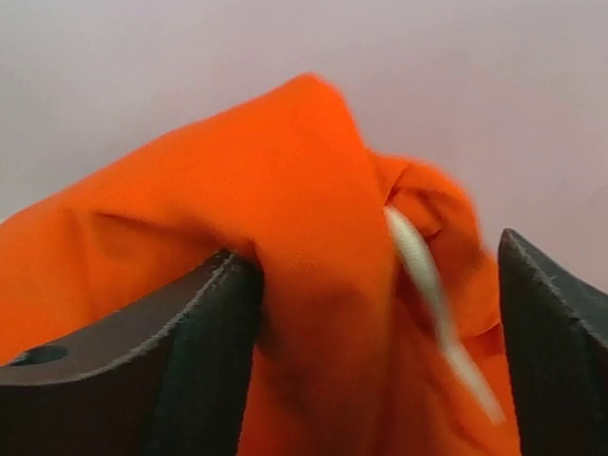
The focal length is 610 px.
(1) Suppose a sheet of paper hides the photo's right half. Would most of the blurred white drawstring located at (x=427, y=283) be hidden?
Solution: yes
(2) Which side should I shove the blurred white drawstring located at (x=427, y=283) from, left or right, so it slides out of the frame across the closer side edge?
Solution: left
